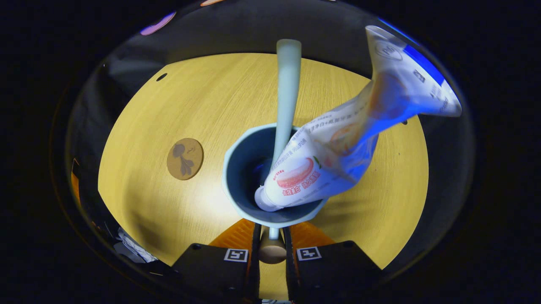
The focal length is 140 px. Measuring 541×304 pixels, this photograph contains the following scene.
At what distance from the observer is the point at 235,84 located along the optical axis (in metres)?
0.189

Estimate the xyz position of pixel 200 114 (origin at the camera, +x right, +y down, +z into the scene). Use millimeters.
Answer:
(-103, -69, 171)

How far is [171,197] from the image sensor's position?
141mm

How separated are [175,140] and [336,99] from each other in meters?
0.250

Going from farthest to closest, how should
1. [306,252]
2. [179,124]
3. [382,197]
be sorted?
1. [179,124]
2. [382,197]
3. [306,252]

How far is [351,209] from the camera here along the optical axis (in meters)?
0.130

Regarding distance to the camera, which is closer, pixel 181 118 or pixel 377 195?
pixel 377 195

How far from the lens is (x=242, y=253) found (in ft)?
0.204

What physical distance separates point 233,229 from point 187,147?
0.434 feet

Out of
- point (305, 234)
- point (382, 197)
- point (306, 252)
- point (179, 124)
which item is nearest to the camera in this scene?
point (306, 252)

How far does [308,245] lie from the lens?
7.3cm

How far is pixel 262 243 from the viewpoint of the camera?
83 mm

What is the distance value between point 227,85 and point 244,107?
0.070 metres

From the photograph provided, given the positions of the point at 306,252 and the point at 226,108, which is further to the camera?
the point at 226,108

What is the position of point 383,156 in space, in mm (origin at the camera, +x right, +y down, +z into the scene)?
(158, 2, 141)

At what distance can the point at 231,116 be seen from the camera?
0.550 ft

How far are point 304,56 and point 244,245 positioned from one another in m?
0.366

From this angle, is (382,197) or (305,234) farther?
(382,197)

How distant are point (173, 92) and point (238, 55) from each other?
0.584 feet

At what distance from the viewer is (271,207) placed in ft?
0.330

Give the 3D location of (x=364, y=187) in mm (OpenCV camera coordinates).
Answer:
(115, 45, 134)

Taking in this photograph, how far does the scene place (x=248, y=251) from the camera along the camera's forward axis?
66 mm

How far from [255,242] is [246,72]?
27.5 cm
